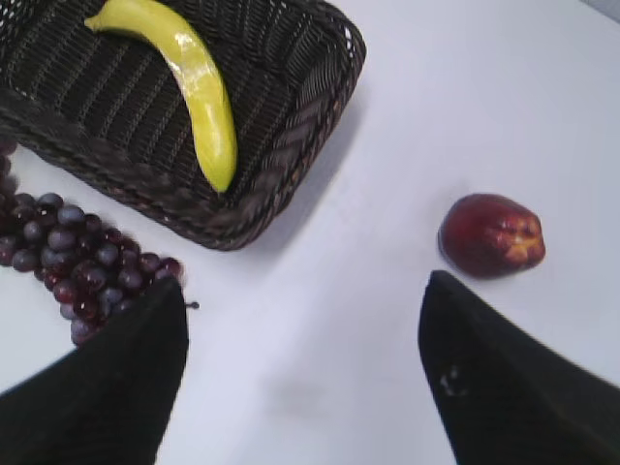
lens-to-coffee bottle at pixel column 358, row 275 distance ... not in view
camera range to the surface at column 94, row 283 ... 35.9 centimeters
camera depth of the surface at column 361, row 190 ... 40.7 centimeters
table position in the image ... column 321, row 388
